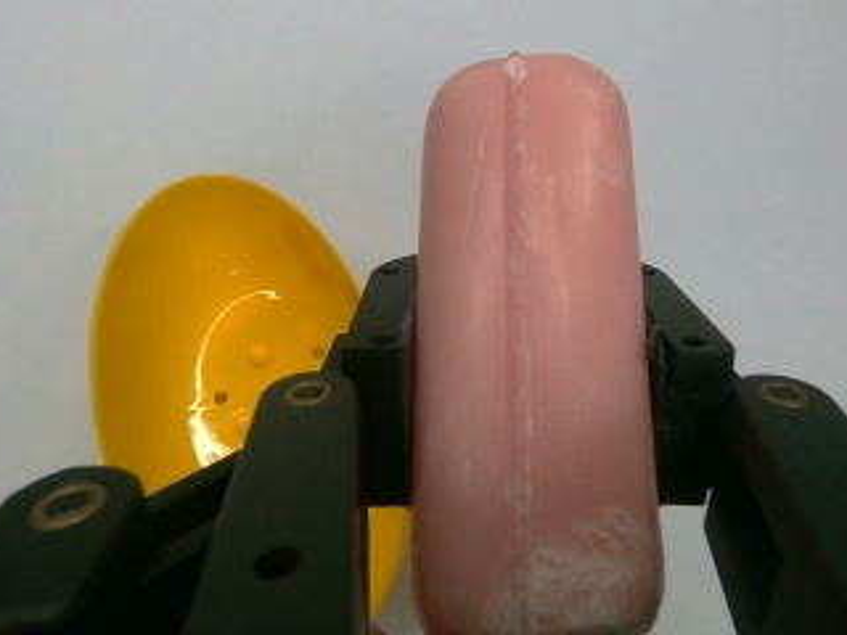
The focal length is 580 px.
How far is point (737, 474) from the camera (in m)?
0.075
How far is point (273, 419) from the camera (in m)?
0.071
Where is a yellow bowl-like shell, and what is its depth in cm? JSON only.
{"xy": [213, 345], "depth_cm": 17.5}
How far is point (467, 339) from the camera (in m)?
0.080
